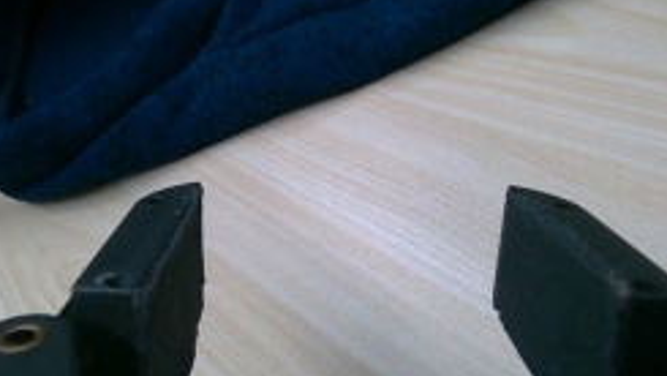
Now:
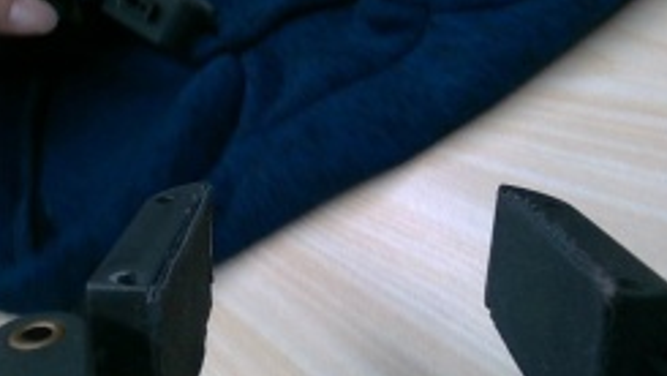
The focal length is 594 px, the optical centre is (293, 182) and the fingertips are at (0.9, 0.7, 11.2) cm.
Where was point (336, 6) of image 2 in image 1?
out of view
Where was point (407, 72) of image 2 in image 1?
[370, 9]
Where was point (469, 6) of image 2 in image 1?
out of view
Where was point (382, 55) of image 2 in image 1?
out of view
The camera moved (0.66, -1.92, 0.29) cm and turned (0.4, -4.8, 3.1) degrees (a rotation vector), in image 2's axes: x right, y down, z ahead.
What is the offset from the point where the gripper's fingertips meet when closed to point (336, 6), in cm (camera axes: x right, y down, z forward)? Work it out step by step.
Same point in image 1: out of view, so can't triangulate
Depth ≈ 25.5 cm
Right of the camera = (x − centre x) × depth ÷ focal length = (336 − 293) × 25.5 ÷ 594 = 1.8 cm
Down from the camera = (y − centre y) × depth ÷ focal length = (6 − 182) × 25.5 ÷ 594 = -7.6 cm
From the fingertips = (right, down, depth) − fingertips = (1.8, -7.6, 25.5) − (0.9, 0.7, 11.2) = (0.9, -8.3, 14.3) cm
Between the fingers? no
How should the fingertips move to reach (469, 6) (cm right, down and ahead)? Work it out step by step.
Same point in image 1: out of view, so can't triangulate
Depth ≈ 21.5 cm
Right of the camera = (x − centre x) × depth ÷ focal length = (469 − 293) × 21.5 ÷ 594 = 6.4 cm
Down from the camera = (y − centre y) × depth ÷ focal length = (6 − 182) × 21.5 ÷ 594 = -6.4 cm
From the fingertips = (right, down, depth) − fingertips = (6.4, -6.4, 21.5) − (0.9, 0.7, 11.2) = (5.5, -7.1, 10.3) cm
Between the fingers? no
